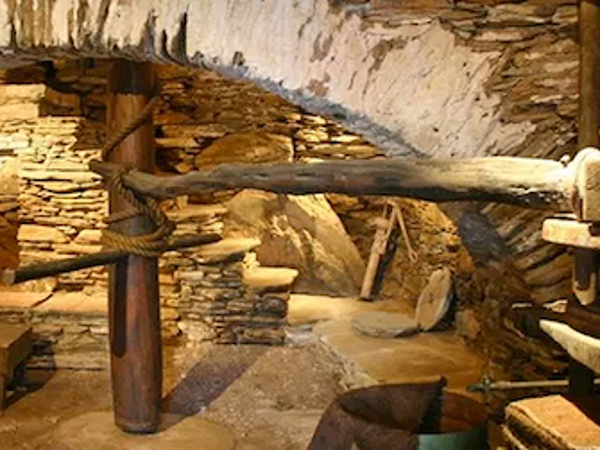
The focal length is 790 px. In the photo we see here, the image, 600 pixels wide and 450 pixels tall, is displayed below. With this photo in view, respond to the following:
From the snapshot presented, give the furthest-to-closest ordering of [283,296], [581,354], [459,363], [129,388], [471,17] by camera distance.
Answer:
[283,296]
[459,363]
[129,388]
[471,17]
[581,354]

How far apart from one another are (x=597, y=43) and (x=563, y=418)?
1.39 m

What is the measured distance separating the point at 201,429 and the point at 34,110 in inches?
131

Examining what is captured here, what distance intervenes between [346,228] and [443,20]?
5498 mm

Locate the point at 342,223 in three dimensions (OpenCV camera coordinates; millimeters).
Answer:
(433, -18, 8173)

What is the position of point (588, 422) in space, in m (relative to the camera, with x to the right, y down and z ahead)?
(0.53, 0.37, 1.54)

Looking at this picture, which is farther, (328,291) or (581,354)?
(328,291)

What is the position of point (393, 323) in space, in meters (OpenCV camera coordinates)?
(0.73, 0.79, 6.39)

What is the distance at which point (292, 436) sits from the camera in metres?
4.77

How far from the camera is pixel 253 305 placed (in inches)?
266

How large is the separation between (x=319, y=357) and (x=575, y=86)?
4043 millimetres

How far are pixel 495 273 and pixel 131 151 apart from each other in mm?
2180

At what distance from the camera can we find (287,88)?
2.88 meters

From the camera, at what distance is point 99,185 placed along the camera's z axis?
680 cm

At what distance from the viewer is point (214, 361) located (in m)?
6.31

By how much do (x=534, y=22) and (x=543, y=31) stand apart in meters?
0.04

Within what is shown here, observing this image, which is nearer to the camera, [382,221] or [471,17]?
[471,17]

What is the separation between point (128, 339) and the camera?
4543 millimetres

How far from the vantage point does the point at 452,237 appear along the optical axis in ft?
22.1

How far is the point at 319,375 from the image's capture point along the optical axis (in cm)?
595

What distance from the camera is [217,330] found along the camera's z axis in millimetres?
6798

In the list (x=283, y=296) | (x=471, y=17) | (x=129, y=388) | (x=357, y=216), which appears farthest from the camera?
(x=357, y=216)

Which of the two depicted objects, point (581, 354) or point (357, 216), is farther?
point (357, 216)
